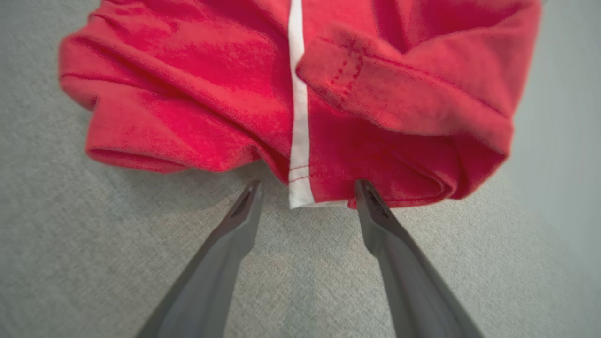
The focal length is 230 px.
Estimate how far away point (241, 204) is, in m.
0.094
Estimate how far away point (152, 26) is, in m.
0.106
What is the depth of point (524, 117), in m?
0.524
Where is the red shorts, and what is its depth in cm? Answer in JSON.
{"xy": [188, 108], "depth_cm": 9.6}
